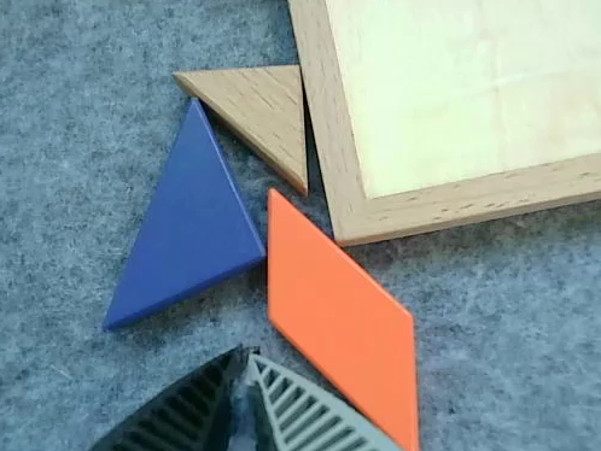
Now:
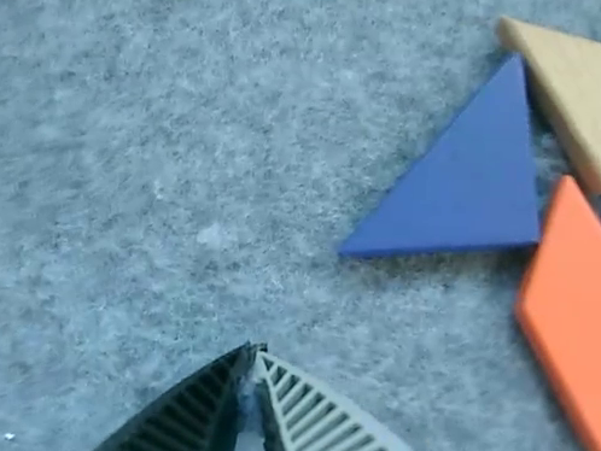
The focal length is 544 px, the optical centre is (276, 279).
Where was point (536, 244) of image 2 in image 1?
[266, 256]
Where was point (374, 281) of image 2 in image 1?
[150, 340]
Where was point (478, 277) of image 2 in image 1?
[237, 302]
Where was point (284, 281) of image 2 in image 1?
[72, 371]
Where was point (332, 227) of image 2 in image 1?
[100, 305]
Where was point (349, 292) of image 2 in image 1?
[132, 358]
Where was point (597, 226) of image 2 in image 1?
[308, 222]
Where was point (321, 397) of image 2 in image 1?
on the gripper
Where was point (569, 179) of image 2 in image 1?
[273, 191]
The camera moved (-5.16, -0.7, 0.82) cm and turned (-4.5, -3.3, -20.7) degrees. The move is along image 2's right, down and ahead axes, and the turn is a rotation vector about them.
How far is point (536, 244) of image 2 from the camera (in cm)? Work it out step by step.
Same point in image 1: (266, 256)
Lens distortion: small
Corrected for the turn = (266, 256) rotated by (4.5, 3.3, 20.7) degrees = (313, 217)
Parallax in x = 313 - 536 = -223 px
Pixels from centre = 313 - 276 = 37 px
Depth = (focal length * move right - pixels from centre * move ahead) / parallax = (544 * (-5.16) - 37 * 0.82) / (-223) = (-2807.04 - 30.34) / (-223) = -2837.38 / (-223) = 12.7 cm
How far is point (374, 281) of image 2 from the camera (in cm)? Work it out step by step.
Same point in image 1: (150, 340)
Lens distortion: small
Corrected for the turn = (150, 340) rotated by (4.5, 3.3, 20.7) degrees = (177, 255)
Parallax in x = 177 - 374 = -197 px
Pixels from centre = 177 - 276 = -99 px
Depth = (focal length * move right - pixels from centre * move ahead) / parallax = (544 * (-5.16) - (-99) * 0.82) / (-197) = (-2807.04 - (-81.18)) / (-197) = -2725.86 / (-197) = 13.8 cm
